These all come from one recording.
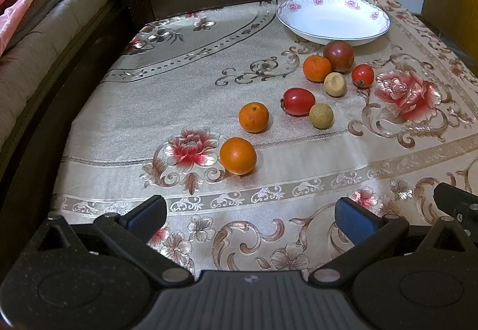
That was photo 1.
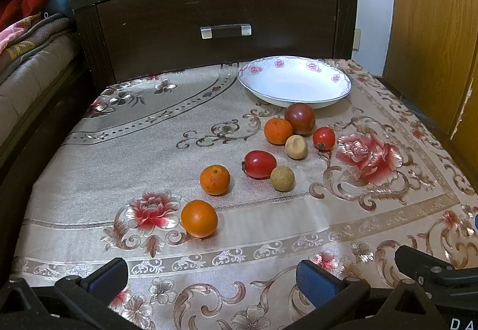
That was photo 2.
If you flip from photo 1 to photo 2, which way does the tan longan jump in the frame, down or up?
Down
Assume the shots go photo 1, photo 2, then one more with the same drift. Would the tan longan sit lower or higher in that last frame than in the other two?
Lower
